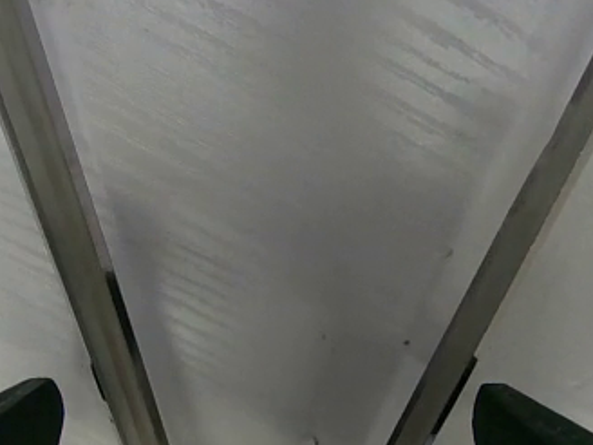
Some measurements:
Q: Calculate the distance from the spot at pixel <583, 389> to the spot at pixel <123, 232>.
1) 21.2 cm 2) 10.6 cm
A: 2
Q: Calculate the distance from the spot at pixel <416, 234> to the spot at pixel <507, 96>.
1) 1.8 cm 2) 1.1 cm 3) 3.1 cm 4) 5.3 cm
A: 3
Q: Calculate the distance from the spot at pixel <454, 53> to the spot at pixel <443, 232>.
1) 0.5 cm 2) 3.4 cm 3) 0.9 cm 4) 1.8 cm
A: 2
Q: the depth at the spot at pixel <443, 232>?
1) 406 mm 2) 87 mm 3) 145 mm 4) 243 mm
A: 3
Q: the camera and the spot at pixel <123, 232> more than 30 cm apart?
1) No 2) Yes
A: 1
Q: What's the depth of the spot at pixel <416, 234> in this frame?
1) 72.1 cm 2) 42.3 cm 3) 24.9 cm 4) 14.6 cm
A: 4
